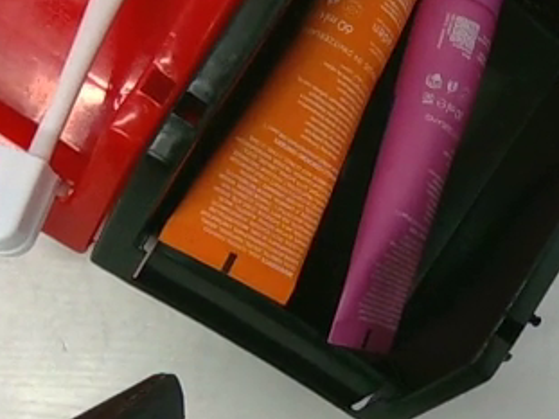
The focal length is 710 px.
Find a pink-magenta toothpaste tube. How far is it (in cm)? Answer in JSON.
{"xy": [448, 51], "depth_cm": 24.1}
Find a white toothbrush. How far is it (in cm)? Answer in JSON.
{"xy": [17, 191], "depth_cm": 18.9}
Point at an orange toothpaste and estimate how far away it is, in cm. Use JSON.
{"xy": [248, 218], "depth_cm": 22.6}
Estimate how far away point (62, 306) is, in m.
0.258
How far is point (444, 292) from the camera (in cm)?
27.1
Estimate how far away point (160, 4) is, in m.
0.244
